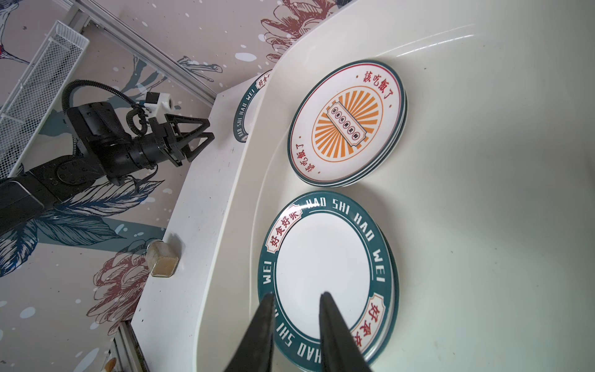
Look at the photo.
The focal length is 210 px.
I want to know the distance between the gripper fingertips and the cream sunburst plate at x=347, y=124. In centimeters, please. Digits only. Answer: 25.2
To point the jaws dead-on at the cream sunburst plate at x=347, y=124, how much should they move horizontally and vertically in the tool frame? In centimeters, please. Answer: right by 7.2, then up by 2.6
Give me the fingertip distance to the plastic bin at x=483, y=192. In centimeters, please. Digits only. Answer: 20.2
